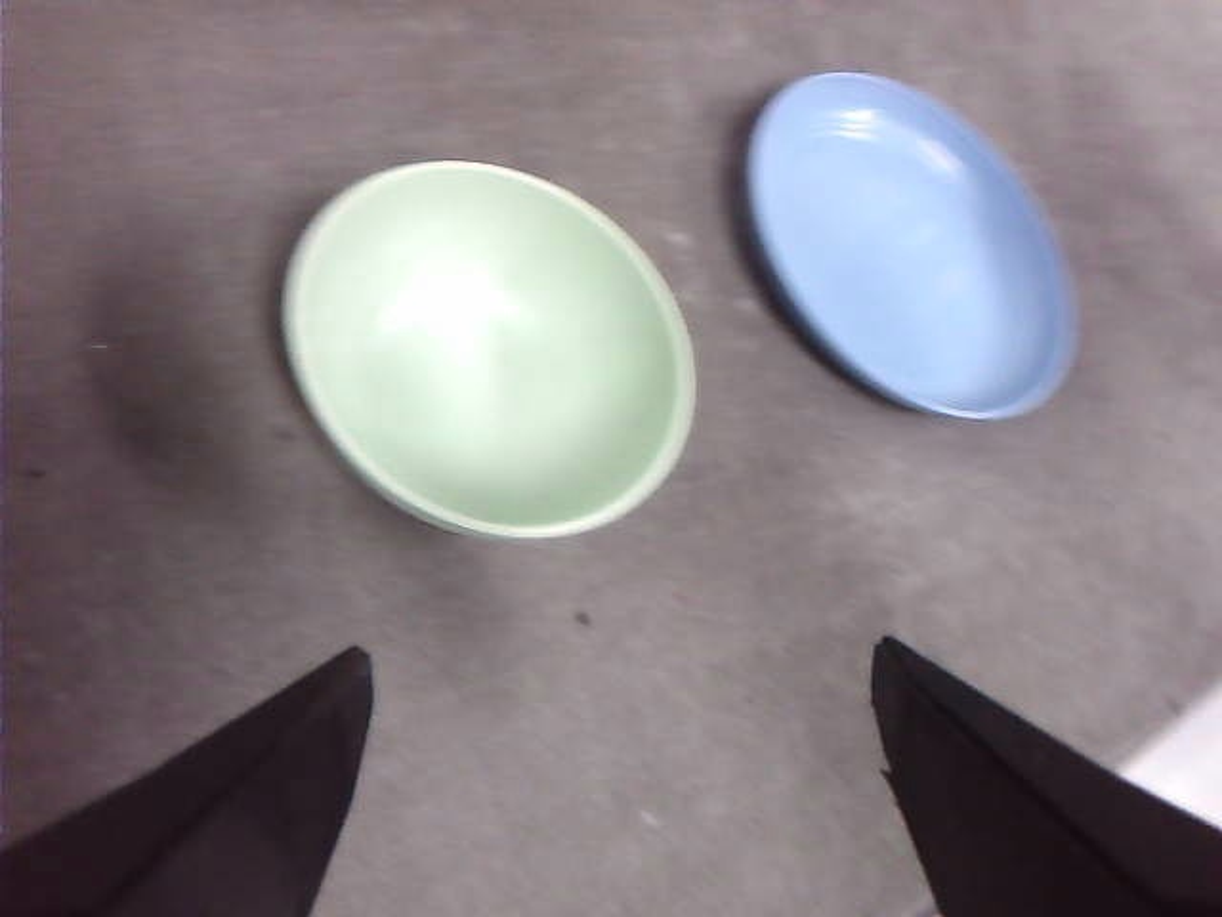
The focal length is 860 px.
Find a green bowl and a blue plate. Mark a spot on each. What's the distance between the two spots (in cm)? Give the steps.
Green bowl: pixel (489, 348), depth ≈ 33.8 cm
Blue plate: pixel (909, 249), depth ≈ 47.4 cm
Gap across the image ≈ 22.0 cm
Depth gap = 47.4 − 33.8 = 13.6 cm
Total distance = √(gap across the image² + depth gap²) = √(22.0² + 13.6²) = 25.9 cm
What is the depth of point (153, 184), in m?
0.32
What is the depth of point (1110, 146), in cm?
60.9
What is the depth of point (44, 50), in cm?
31.4
